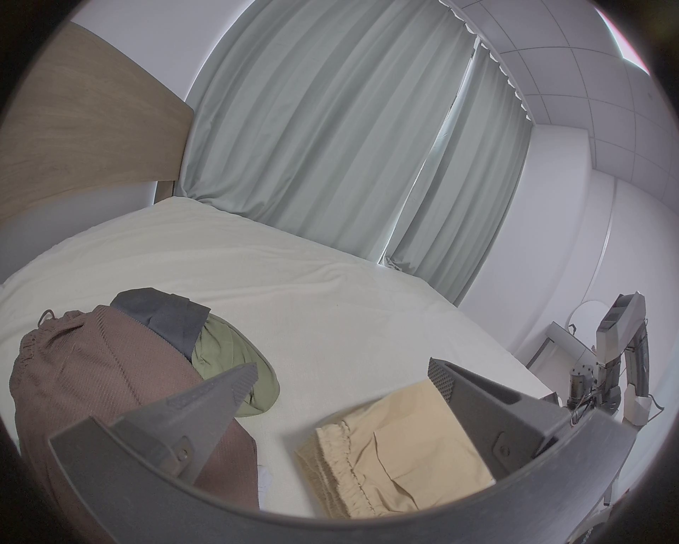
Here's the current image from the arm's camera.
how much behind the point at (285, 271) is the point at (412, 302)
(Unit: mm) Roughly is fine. 299 mm
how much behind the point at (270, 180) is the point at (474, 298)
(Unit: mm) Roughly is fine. 889 mm
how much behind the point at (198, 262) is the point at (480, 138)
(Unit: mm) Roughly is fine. 729 mm
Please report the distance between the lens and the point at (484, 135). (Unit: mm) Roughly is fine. 1103 mm
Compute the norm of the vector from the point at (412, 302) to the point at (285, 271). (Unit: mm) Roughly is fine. 627 mm
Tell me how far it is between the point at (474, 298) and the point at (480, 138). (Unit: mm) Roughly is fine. 1643 mm
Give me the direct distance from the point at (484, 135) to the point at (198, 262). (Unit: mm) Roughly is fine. 2142 mm
